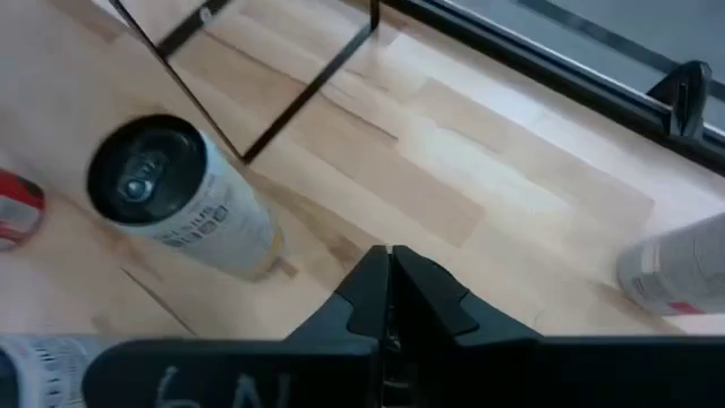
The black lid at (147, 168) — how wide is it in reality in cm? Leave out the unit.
5.3
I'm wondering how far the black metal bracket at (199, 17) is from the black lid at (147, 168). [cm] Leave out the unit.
9.9
